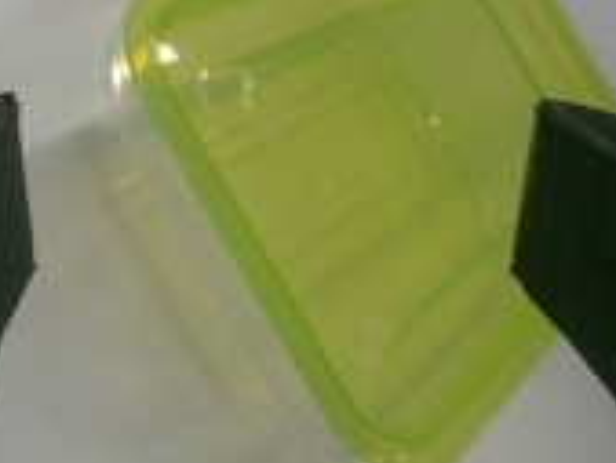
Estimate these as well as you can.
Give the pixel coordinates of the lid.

column 362, row 162

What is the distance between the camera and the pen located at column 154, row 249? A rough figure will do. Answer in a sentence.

The camera can't see the pen from here.

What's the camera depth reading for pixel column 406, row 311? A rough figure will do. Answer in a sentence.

The image puts pixel column 406, row 311 at a depth of 23 cm.

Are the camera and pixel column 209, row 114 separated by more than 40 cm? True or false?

false

